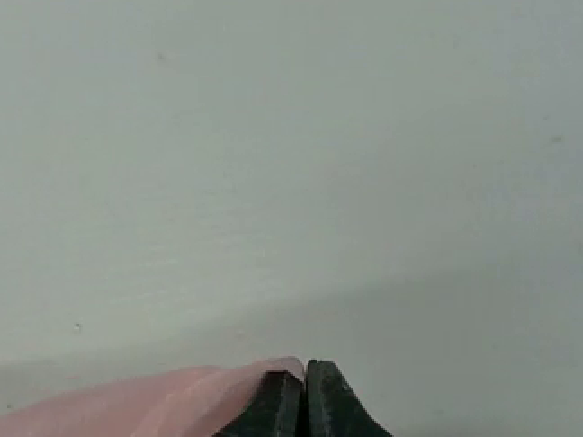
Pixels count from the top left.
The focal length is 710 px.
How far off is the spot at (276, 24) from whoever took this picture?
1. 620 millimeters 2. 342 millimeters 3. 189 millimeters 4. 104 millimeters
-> 2.
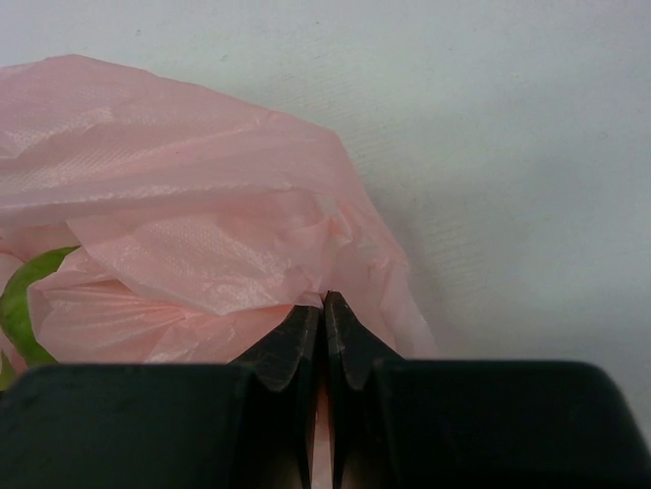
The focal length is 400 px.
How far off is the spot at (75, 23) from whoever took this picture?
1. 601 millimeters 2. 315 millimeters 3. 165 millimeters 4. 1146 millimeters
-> 2.
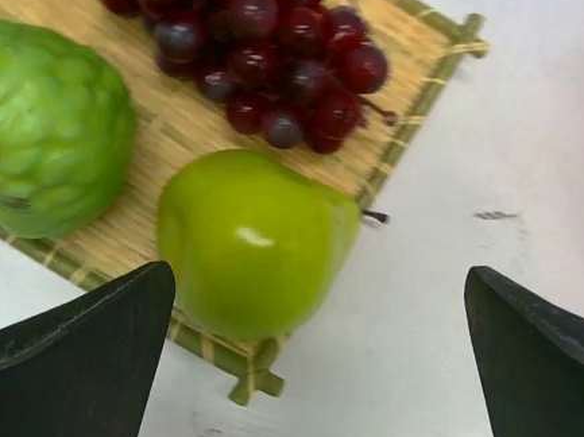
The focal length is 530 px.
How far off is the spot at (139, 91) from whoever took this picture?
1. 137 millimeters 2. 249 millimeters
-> 2.
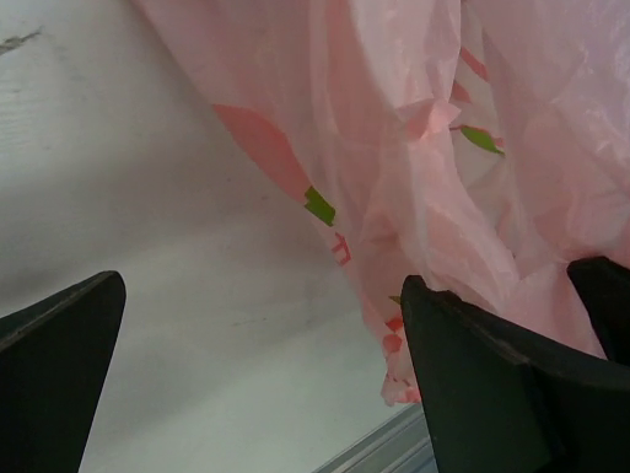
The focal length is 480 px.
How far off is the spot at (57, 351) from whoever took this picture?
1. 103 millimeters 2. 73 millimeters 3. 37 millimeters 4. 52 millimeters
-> 1.
